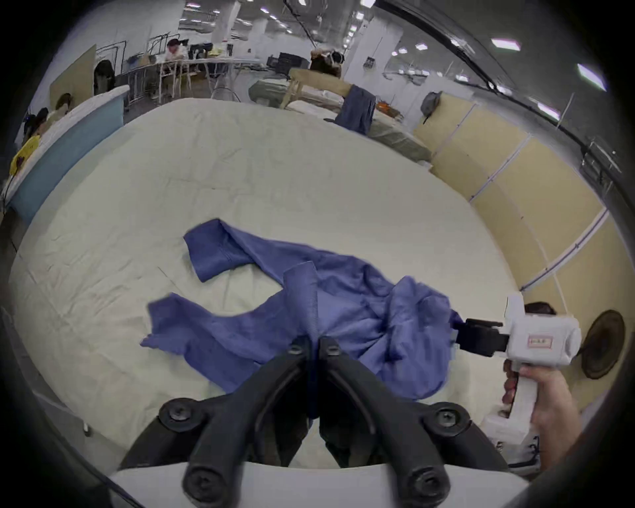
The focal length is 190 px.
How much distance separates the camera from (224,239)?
252 millimetres

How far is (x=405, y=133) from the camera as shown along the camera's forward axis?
161.8 centimetres

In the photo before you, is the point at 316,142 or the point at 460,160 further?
the point at 460,160

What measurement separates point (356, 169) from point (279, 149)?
23.9 centimetres

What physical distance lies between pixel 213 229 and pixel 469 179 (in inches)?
86.44

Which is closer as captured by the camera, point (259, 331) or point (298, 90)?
point (259, 331)

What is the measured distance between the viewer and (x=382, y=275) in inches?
12.25

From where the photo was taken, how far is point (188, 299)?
0.198 m

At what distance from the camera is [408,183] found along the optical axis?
0.649 m

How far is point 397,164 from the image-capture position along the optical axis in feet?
2.415

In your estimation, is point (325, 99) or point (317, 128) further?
point (325, 99)

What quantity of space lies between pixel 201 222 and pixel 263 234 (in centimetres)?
10.6

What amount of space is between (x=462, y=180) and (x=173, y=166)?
7.492 ft

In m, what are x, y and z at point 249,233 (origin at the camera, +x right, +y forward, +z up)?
(-0.102, 0.268, 0.032)

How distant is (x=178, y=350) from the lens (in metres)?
0.156

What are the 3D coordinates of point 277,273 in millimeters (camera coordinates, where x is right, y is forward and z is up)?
(-55, 257, -25)

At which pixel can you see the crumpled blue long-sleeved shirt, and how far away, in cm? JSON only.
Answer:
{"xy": [348, 320], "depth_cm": 24.6}

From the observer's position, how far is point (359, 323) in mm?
245
